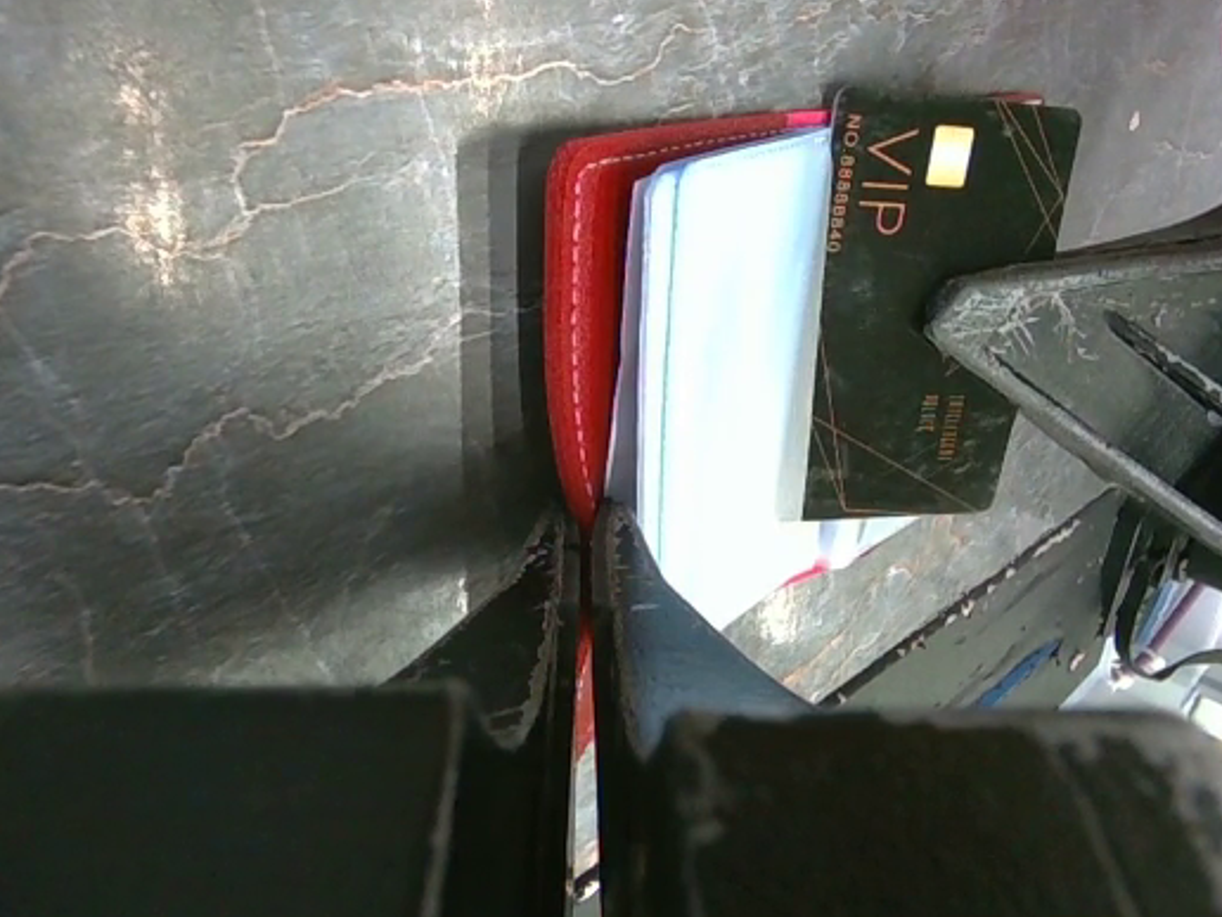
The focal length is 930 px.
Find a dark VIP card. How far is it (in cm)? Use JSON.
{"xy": [950, 188], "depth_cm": 17.4}
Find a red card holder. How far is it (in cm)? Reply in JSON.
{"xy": [593, 176], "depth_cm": 12.5}
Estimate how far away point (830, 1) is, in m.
0.16
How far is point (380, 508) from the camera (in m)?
0.13
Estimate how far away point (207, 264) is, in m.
0.10
